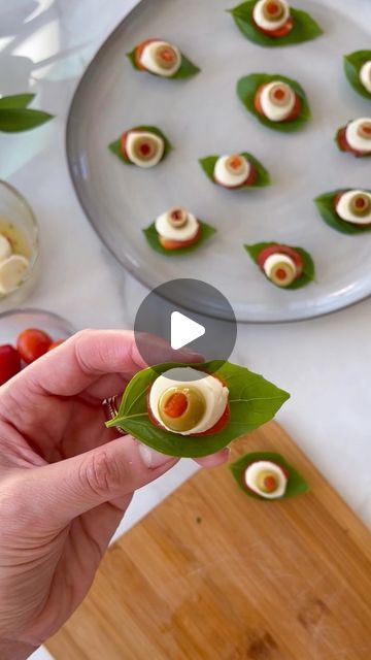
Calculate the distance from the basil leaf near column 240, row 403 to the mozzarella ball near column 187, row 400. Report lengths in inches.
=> Roughly 1.4 in.
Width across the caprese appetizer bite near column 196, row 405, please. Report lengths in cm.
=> roughly 3.3 cm
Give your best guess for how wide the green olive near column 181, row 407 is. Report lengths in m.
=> 0.017 m wide.
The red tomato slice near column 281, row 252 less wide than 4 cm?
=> yes
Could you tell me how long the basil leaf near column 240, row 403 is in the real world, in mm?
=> I'd guess 69 mm.
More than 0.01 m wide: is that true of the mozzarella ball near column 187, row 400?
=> yes
